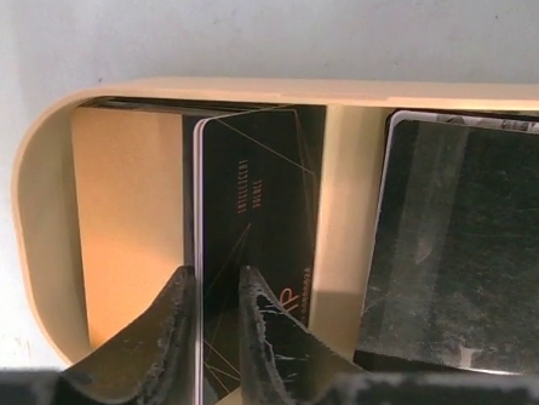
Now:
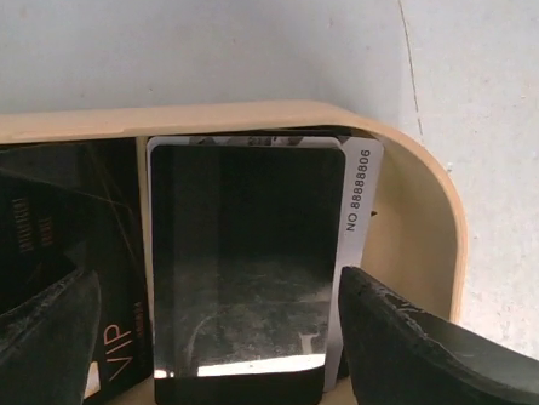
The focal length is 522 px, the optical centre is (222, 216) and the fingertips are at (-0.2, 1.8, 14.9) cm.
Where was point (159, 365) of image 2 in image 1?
[362, 337]
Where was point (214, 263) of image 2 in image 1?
[439, 247]
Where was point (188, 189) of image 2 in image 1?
[426, 168]
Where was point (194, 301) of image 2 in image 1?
[410, 281]
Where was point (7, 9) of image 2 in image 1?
out of view
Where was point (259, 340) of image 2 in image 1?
[473, 333]
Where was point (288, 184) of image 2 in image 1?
out of view
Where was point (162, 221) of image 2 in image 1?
[393, 197]
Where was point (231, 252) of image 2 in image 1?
[459, 238]
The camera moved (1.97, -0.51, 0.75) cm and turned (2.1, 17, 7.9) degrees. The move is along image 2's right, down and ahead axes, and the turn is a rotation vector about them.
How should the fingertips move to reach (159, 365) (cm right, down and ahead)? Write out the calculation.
In image 1: (362, 337)
Lens distortion: small
Without the rotation = (362, 337) rotated by (-2.1, -17, -7.9) degrees = (221, 343)
Shift in x = 221 − 159 = 62 px
Pixels from centre = 221 − 222 = -1 px
Depth = (focal length × move right − pixels from centre × move ahead) / shift = (522 × 1.97 − (-1) × 0.75) / 62 = (1028.34 − (-0.75)) / 62 = 1029.09 / 62 = 16.6 cm
Right of the camera = (x − centre x) × depth / focal length = (159 − 222) × 16.6 / 522 = -2.0 cm
Down from the camera = (y − centre y) × depth / focal length = (365 − 216) × 16.6 / 522 = 4.7 cm
From the fingertips = (right, down, depth) − fingertips = (-2.0, 4.7, 16.6) − (-0.2, 1.8, 14.9) = (-1.8, 2.9, 1.7) cm
Between the fingers? no
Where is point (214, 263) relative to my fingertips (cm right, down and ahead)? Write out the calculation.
In image 1: (439, 247)
Lens distortion: small
Without the rotation = (439, 247) rotated by (-2.1, -17, -7.9) degrees = (277, 246)
Shift in x = 277 − 214 = 63 px
Pixels from centre = 277 − 222 = 55 px
Depth = (focal length × move right − pixels from centre × move ahead) / shift = (522 × 1.97 − 55 × 0.75) / 63 = (1028.34 − 41.25) / 63 = 987.09 / 63 = 15.7 cm
Right of the camera = (x − centre x) × depth / focal length = (214 − 222) × 15.7 / 522 = -0.2 cm
Down from the camera = (y − centre y) × depth / focal length = (263 − 216) × 15.7 / 522 = 1.4 cm
From the fingertips = (right, down, depth) − fingertips = (-0.2, 1.4, 15.7) − (-0.2, 1.8, 14.9) = (0.0, -0.4, 0.8) cm
Between the fingers? maybe
